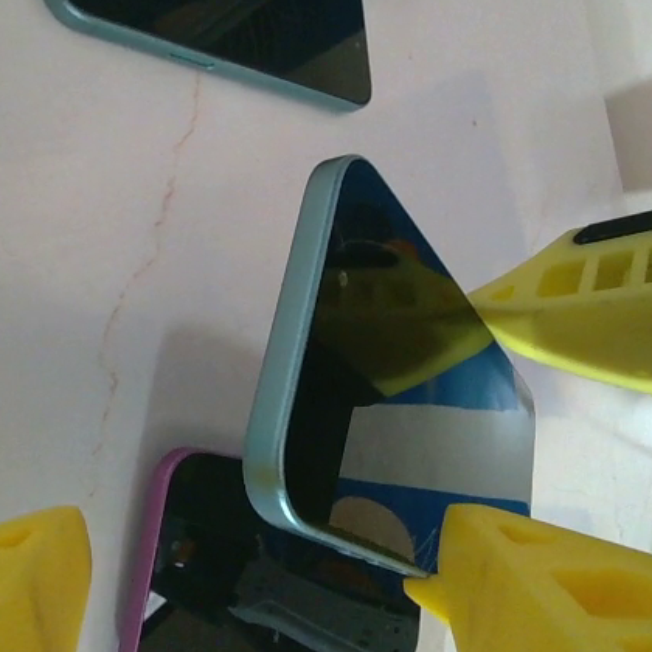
gripper-frame offset to the phone seen at (x=264, y=11)? (in mm)
=> 1 mm to the right / 74 mm up / 183 mm forward
